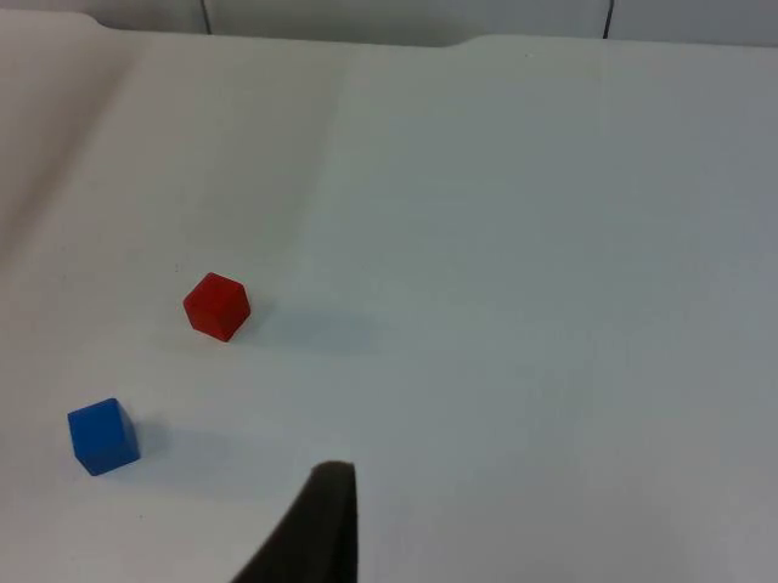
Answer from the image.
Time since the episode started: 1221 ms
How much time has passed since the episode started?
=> 1221 ms have passed since the episode started.
How wide does the small blue cube located at [103, 435] measure in millimetres?
=> 36
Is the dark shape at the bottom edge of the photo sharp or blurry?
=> It looks blurry, with soft edges.
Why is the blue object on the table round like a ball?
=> The blue object isn't round; it is a cube with flat faces.
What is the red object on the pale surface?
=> It is a small, plain red cube.
